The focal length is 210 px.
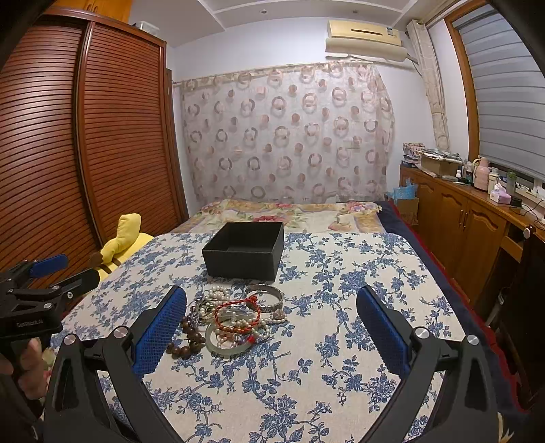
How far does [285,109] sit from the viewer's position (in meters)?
1.90

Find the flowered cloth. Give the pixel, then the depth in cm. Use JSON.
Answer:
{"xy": [340, 306], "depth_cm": 28.1}

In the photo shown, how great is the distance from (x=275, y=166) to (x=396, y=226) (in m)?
1.44

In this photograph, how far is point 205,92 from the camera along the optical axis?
189.6 cm

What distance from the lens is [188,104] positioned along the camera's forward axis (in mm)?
1964

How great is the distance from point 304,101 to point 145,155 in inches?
63.16

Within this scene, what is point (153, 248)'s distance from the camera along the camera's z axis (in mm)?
503

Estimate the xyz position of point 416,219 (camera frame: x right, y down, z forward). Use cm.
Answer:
(135.8, -10.1, 162.2)

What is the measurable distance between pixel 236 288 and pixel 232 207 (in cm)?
124.5

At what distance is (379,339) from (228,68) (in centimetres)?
255.0

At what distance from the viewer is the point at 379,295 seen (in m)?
0.29

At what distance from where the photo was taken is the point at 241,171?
7.305ft

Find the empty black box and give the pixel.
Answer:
(245, 250)

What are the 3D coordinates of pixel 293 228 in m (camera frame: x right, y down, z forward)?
(0.130, -0.007, 1.222)

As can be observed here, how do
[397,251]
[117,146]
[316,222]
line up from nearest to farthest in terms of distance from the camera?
[397,251] → [117,146] → [316,222]

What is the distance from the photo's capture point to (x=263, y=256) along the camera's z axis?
1.101ft

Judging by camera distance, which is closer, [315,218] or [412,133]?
[315,218]

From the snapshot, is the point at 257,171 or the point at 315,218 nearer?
the point at 315,218

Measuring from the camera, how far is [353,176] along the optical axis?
2063 millimetres
